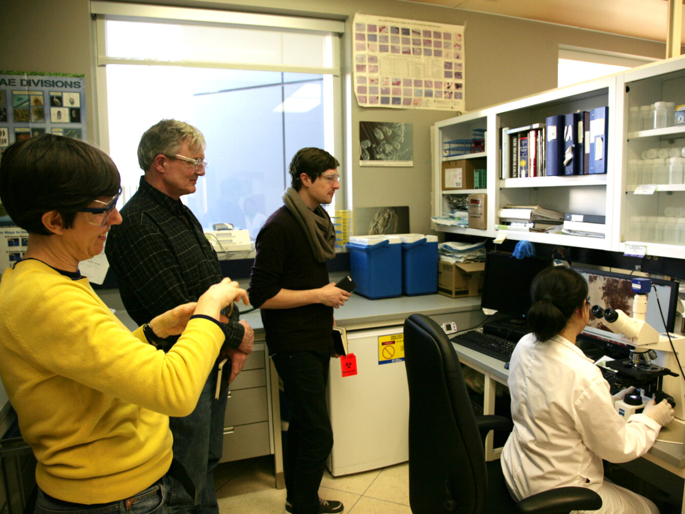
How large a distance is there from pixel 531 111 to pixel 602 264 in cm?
94

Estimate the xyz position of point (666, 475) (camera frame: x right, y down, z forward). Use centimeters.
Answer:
(137, 92, 192)

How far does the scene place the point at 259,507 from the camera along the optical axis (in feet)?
7.44

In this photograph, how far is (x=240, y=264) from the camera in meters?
2.84

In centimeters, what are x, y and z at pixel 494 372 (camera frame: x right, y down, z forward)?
(64, 49, 195)

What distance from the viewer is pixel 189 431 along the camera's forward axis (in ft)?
4.96

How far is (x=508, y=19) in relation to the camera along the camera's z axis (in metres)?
3.33

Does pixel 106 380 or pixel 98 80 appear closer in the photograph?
pixel 106 380

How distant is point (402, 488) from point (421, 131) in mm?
2214

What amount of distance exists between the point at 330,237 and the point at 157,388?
133 cm

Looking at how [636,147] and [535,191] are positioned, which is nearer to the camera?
[636,147]

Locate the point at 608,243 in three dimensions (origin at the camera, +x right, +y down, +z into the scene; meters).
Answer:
(1.13, -0.06, 1.94)

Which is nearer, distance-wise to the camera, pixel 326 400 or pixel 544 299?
pixel 544 299

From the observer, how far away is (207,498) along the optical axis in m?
1.76

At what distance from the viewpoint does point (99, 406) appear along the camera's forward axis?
0.88m

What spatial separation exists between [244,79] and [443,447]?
2566mm

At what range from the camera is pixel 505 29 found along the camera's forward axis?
3.34 m

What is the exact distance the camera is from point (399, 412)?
252 cm

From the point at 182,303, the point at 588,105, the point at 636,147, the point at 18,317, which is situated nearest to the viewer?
the point at 18,317

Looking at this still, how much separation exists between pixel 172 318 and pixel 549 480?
1145mm

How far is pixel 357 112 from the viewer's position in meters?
3.05

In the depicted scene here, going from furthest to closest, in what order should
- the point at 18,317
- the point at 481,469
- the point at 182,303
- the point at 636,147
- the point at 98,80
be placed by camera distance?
the point at 98,80
the point at 636,147
the point at 182,303
the point at 481,469
the point at 18,317

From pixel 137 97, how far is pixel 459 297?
2.24m
